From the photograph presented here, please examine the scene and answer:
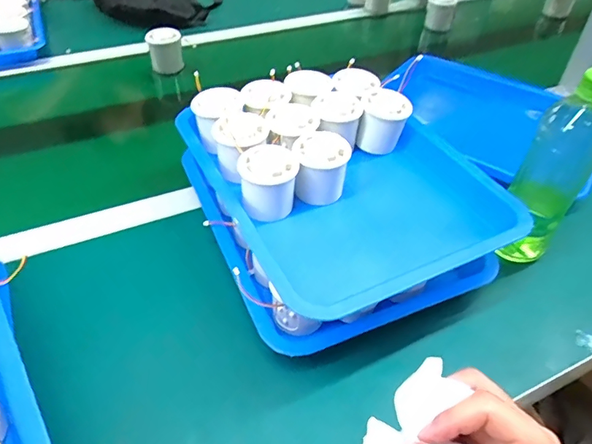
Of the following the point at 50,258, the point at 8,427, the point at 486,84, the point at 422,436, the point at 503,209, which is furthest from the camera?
the point at 486,84

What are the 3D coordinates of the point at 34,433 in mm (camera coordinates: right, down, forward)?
(-166, 134, 296)

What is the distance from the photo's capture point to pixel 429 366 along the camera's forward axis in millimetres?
307

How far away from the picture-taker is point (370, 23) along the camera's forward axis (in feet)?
3.420

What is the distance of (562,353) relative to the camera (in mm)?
449

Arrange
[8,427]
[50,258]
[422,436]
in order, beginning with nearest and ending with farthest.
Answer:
1. [422,436]
2. [8,427]
3. [50,258]

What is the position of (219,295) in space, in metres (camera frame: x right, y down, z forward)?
(-0.081, 0.078, 0.499)

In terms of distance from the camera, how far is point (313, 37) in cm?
114.2

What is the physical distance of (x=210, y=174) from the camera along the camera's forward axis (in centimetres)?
47.2

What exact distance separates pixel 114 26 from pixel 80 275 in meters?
0.683

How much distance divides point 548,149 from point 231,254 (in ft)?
1.073

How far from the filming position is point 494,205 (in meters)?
0.473

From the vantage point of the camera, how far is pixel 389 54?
3.732 feet

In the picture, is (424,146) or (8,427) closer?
(8,427)

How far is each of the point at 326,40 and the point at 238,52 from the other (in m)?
0.229

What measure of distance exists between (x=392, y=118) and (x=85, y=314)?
1.284 feet

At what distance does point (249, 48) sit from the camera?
1.198 metres

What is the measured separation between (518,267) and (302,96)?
311 millimetres

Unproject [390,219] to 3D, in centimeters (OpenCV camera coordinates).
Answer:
(10.6, -0.2, 52.2)

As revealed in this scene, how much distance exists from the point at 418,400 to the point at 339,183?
0.240 meters

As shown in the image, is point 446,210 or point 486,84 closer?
point 446,210

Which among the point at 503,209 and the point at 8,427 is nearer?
the point at 8,427

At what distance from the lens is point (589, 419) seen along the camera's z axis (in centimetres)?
101.4
